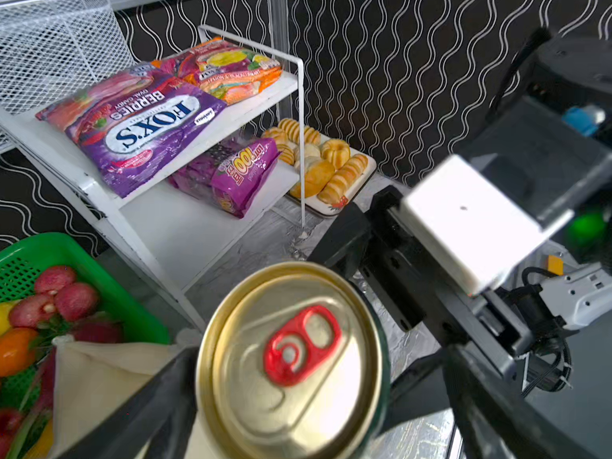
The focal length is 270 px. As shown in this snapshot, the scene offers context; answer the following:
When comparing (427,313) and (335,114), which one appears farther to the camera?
(335,114)

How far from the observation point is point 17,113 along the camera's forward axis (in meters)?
0.319

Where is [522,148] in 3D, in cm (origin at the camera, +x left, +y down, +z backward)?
(-5.7, -2.0, -6.5)

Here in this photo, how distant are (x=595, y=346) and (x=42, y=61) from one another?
94.7cm

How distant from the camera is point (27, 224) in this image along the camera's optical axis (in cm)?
51.0

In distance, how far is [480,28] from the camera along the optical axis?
44.3cm

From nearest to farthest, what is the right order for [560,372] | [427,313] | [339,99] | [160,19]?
[427,313]
[560,372]
[160,19]
[339,99]

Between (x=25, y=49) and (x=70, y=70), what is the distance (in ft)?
0.135

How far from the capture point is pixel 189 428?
0.293ft

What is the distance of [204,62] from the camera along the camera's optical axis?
331 mm

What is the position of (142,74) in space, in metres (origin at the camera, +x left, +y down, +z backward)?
(0.181, -0.162, -0.303)

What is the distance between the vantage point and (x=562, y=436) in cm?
5.4

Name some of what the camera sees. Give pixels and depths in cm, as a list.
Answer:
- green can (294, 359): 8.3 cm

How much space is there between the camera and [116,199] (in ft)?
0.818

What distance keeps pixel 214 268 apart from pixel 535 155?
588mm

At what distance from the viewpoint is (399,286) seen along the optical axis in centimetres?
17.5

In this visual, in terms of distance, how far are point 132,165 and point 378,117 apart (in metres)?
0.614

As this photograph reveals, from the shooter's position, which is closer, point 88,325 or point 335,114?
point 88,325
